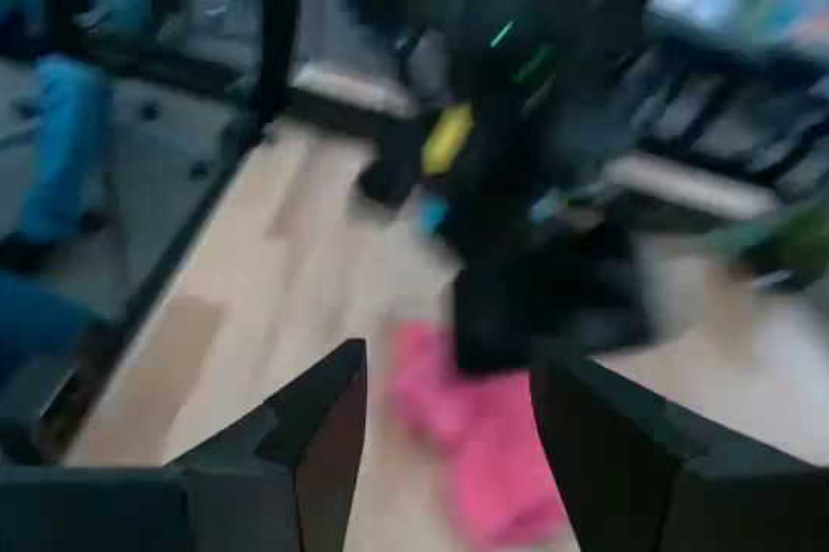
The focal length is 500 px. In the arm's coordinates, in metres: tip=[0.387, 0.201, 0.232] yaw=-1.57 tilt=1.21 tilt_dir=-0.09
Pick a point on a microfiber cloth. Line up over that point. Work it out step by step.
Microfiber cloth: at (472, 414)
Spot straight below the gripper: below the image
Offset right in the image ≈ 0.095 m
Offset up in the image ≈ 0.145 m
Image right, in the arm's axes = (cos(yaw), sin(yaw)) = (cos(-1.57), sin(-1.57)) = (0.001, -1.000)
Image up, in the arm's axes = (-sin(yaw), cos(yaw)) = (1.000, 0.001)
Move = offset right * image right + offset up * image up = 0.095 * (0.001, -1.000) + 0.145 * (1.000, 0.001) = (0.145, -0.095) m
New position = tip + move = (0.387, 0.201) + (0.145, -0.095) = (0.532, 0.106) m
Length of the move = sqrt(0.145^2 + (-0.095)^2) = 0.173 m
Already lined up (within 0.02 m)? 0.173 >= 0.02, so no
